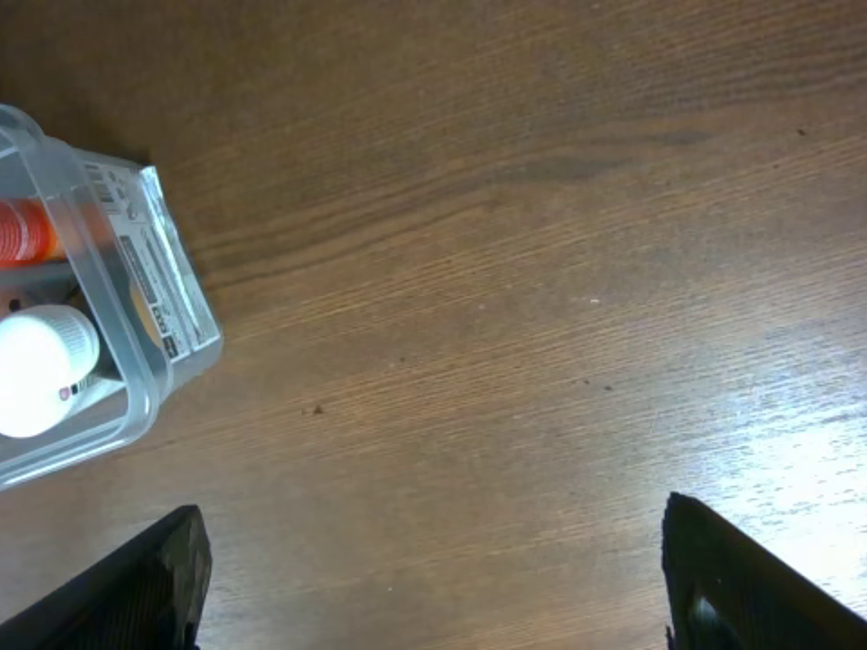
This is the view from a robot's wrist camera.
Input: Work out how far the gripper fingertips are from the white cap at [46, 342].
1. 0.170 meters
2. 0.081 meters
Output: 1
